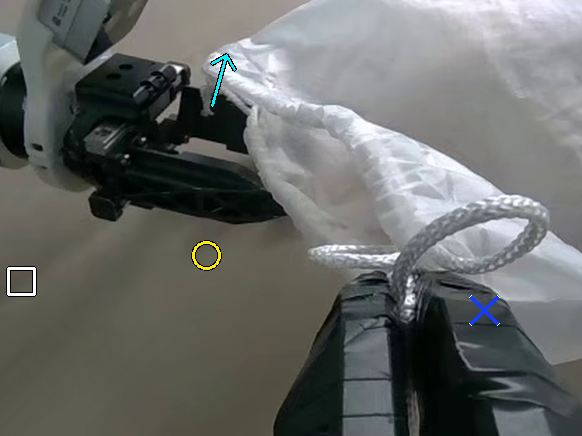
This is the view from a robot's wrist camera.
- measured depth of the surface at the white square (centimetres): 30.8
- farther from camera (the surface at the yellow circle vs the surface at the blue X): surface at the yellow circle
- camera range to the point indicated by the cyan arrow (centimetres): 22.1
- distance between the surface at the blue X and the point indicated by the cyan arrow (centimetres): 17.6
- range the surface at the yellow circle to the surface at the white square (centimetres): 12.0
